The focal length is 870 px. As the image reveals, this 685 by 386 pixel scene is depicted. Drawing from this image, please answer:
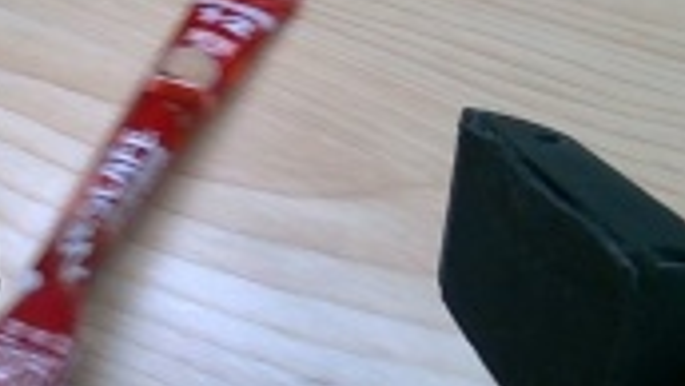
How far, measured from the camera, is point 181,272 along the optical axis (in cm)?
18.0

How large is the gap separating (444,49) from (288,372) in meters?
0.10

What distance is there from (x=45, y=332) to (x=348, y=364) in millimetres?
58

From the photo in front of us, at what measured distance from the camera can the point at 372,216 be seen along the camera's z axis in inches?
7.66

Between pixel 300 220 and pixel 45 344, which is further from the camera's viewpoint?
pixel 300 220

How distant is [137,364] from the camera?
0.544 feet

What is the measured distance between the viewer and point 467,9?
239mm

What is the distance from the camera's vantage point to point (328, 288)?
0.598 ft

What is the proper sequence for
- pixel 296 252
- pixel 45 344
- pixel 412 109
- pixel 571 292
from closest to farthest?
pixel 571 292 < pixel 45 344 < pixel 296 252 < pixel 412 109

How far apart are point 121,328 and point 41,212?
34 mm

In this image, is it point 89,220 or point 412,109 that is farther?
point 412,109

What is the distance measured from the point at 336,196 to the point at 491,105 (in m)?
0.05

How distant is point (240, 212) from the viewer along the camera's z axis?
0.19 metres

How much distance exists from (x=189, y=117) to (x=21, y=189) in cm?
4.2

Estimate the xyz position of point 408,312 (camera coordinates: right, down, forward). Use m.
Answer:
(0.012, 0.024, 0.181)

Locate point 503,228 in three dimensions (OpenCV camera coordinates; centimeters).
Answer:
(1.6, 0.4, 9.6)

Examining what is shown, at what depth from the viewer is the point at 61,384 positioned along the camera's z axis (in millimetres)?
146

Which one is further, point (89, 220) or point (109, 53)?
point (109, 53)

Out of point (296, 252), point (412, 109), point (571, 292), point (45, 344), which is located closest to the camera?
point (571, 292)

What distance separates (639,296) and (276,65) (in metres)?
0.15

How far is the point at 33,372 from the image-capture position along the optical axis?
5.69 inches

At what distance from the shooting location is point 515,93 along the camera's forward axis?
223mm

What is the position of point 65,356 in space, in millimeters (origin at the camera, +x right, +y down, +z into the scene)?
(-49, 29, 148)
